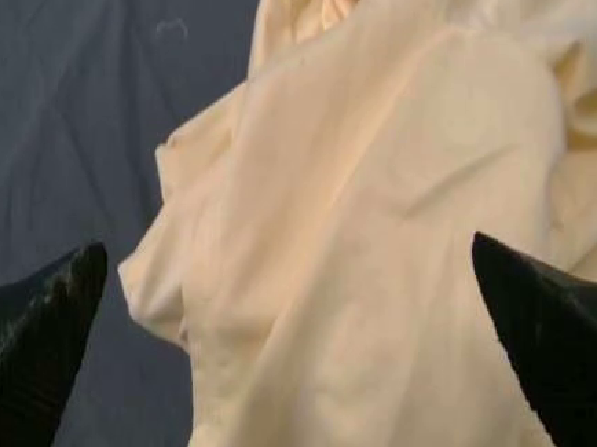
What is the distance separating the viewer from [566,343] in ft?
0.31

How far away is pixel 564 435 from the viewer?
9.5 cm

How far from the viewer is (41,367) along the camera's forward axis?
0.272ft

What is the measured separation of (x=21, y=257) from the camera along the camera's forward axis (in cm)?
30.8

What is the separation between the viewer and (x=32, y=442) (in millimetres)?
79

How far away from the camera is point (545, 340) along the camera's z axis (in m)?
0.10

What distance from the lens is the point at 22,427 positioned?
0.250 ft

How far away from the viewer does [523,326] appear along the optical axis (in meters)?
0.11

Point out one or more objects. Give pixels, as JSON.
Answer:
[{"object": "clothes", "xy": [394, 267]}, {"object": "yellow garment", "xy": [365, 197]}]
